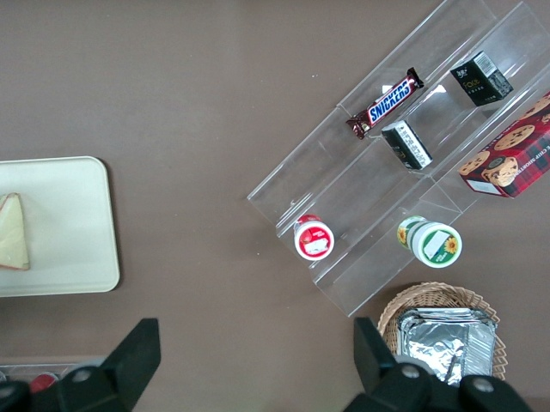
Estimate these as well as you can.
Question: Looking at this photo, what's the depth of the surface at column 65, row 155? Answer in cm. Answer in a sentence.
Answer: Looking through the camera, the surface at column 65, row 155 is about 61.2 centimeters away.

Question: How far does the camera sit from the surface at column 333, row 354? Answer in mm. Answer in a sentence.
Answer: Along the camera's viewing axis, the surface at column 333, row 354 is 666 millimeters out.

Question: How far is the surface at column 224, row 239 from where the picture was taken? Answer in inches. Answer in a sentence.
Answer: Measured from the camera, the surface at column 224, row 239 is 25.0 inches away.

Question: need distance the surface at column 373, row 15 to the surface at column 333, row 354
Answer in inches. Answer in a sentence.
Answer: The distance separating the surface at column 373, row 15 and the surface at column 333, row 354 is roughly 24.4 inches.

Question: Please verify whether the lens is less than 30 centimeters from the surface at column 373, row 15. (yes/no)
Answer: no

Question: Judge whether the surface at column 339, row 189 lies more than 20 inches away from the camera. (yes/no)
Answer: yes

